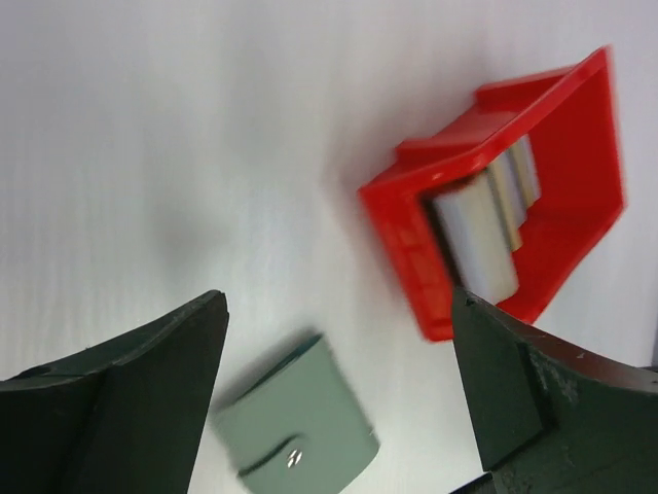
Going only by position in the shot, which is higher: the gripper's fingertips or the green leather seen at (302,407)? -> the gripper's fingertips
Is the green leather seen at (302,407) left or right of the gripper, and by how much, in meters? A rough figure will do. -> 0.02 m left
